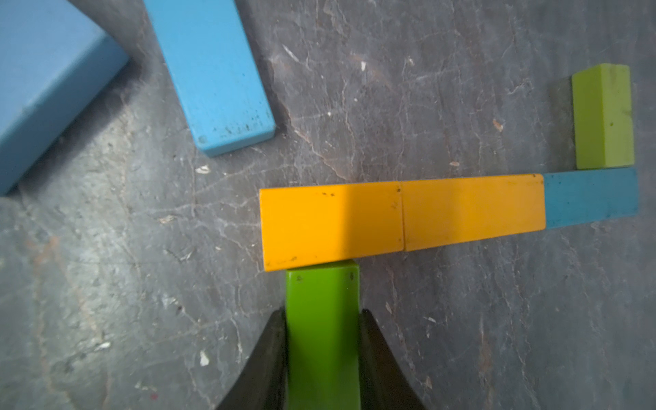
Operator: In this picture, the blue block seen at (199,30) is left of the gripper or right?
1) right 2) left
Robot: 2)
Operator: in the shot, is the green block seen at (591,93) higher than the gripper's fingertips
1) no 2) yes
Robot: 2)
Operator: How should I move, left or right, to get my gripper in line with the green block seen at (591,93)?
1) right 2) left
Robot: 1)
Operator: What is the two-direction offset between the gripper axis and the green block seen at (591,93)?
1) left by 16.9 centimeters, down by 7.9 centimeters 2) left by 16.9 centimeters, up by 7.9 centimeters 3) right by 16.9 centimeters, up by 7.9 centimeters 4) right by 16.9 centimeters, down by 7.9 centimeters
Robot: 3)
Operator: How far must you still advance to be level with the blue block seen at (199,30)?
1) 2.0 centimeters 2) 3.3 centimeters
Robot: 2)
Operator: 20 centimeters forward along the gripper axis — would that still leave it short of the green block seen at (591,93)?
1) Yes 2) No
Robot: 2)
